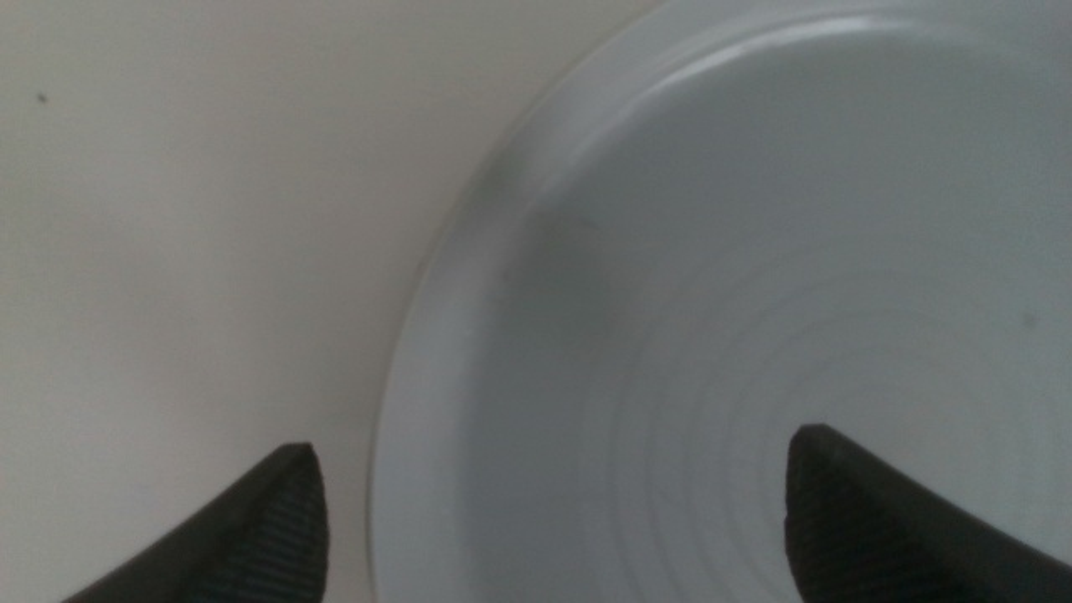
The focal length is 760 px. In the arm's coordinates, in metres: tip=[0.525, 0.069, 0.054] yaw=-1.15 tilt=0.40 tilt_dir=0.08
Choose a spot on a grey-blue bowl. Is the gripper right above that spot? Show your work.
Grey-blue bowl: pixel (719, 319)
Spot straight below the gripper: (535, 460)
Error right in the picture ≈ 0.038 m
Error up in the picture ≈ 0.027 m
Picture right, in the arm's axes = (cos(yaw), sin(yaw)) = (cos(-1.15), sin(-1.15)) = (0.408, -0.913)
Picture up, in the arm's axes = (-sin(yaw), cos(yaw)) = (0.913, 0.408)
Move = error right * picture right + error up * picture up = 0.038 * (0.408, -0.913) + 0.027 * (0.913, 0.408) = (0.040, -0.024) m
New position = tip + move = (0.525, 0.069) + (0.040, -0.024) = (0.565, 0.045) m
Length of the move = sqrt(0.040^2 + (-0.024)^2) = 0.047 m
Lined up (within 0.02 m)? 0.047 >= 0.02, so no
